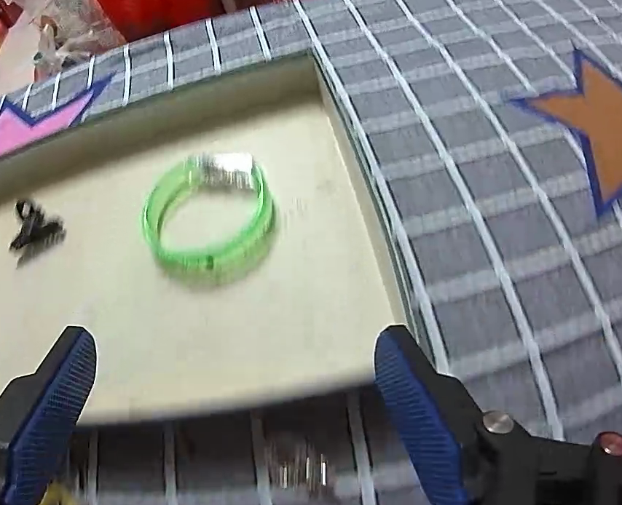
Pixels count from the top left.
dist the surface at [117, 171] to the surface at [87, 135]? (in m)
0.036 metres.
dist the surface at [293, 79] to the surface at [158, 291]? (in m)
0.160 metres.
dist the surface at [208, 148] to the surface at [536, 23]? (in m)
0.285 metres.
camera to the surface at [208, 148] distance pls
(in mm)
283 millimetres.
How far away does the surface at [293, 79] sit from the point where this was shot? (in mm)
280 millimetres.
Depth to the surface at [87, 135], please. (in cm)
28.2 centimetres.
